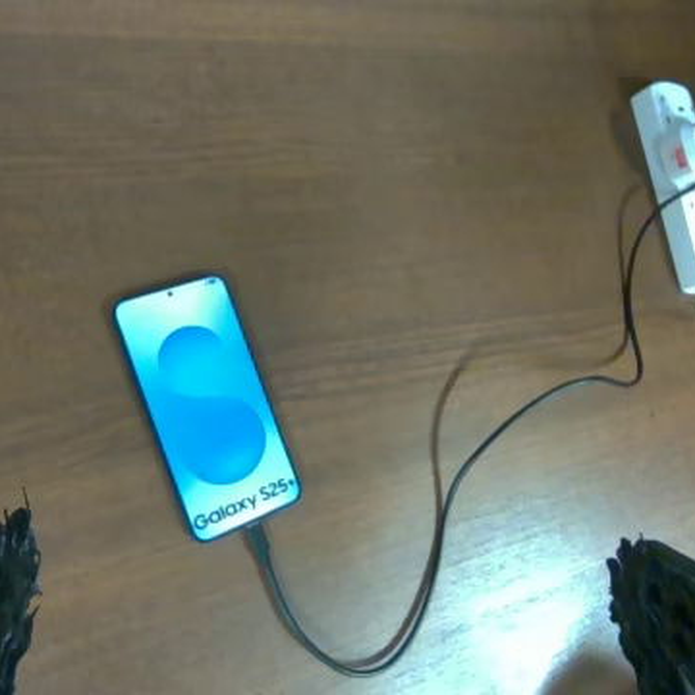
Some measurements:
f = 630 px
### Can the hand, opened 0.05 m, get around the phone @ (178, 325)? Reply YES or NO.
NO.

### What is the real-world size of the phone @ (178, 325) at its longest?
0.158 m.

